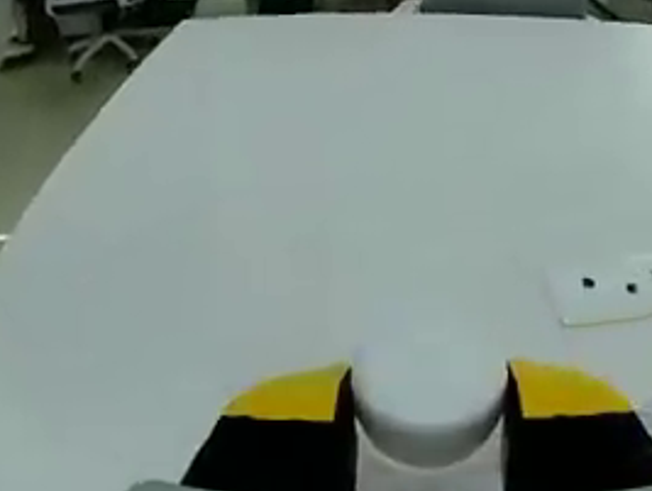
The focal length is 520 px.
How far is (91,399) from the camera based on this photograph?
0.978ft

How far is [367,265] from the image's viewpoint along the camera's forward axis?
370 millimetres

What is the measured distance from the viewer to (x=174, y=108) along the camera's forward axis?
0.56m

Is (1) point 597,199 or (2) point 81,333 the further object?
(1) point 597,199

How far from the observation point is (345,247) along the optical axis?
0.39 meters

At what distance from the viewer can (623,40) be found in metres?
0.65

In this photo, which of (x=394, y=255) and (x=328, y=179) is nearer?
(x=394, y=255)

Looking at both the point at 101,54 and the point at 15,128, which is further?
the point at 101,54

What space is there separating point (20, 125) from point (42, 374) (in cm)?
236.0

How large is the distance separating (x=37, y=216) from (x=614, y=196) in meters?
0.52

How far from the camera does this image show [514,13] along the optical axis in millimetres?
1249

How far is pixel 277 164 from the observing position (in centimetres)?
46.8

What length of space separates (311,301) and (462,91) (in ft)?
1.10

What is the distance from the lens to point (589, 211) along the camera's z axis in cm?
38.5

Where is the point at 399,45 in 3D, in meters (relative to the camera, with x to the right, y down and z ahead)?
(0.096, -0.272, 0.662)

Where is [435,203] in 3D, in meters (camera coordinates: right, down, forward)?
(0.089, -0.033, 0.412)

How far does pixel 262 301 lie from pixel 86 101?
2.36 metres

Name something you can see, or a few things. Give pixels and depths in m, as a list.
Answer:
- white cap (431,392): 0.100 m
- white table (365,172): 0.450 m
